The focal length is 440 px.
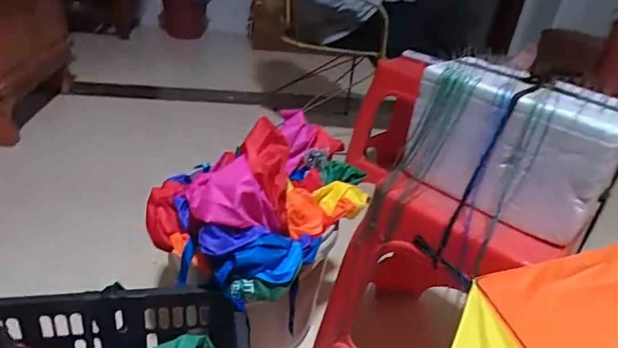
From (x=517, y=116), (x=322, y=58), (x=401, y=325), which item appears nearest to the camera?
(x=517, y=116)

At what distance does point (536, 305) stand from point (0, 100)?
4.699ft

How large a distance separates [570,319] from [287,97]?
6.793ft

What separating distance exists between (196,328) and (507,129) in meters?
0.594

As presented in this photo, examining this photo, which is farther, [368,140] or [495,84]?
[368,140]

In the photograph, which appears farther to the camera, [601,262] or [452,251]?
[452,251]

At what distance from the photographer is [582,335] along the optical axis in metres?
0.469

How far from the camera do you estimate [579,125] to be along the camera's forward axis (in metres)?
0.553

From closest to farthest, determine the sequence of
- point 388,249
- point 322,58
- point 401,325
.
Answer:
point 388,249
point 401,325
point 322,58

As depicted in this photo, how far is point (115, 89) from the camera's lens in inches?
66.07

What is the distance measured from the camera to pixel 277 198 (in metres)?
0.752

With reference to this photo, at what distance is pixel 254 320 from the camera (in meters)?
0.829

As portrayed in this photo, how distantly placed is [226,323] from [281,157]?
0.996 ft

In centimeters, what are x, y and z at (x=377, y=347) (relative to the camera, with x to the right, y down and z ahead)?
(19.8, 50.2, 127.9)

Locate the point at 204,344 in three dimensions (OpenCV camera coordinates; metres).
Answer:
(-0.184, 0.299, 0.778)

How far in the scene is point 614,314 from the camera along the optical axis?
482mm

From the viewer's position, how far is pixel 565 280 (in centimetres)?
48.7

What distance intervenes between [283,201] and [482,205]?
1.057 ft

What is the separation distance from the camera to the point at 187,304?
28.79 inches

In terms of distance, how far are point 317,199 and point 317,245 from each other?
11.1 centimetres

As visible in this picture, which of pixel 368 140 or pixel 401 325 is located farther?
pixel 368 140

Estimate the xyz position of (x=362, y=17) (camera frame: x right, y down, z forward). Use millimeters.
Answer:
(202, -587, 1661)

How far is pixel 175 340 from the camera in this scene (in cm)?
76.6
